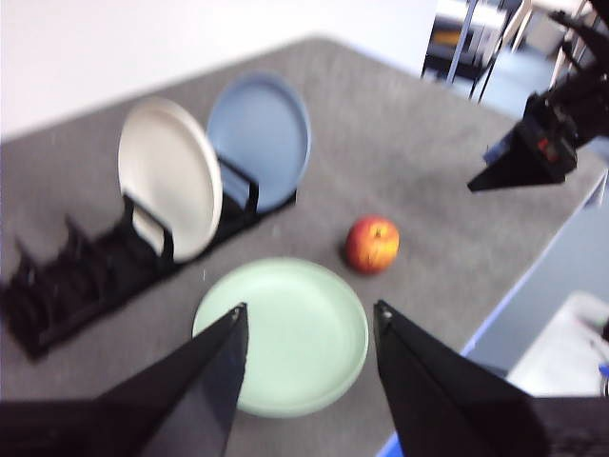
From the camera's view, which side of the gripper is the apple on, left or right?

Right.

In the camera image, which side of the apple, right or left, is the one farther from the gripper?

Right.

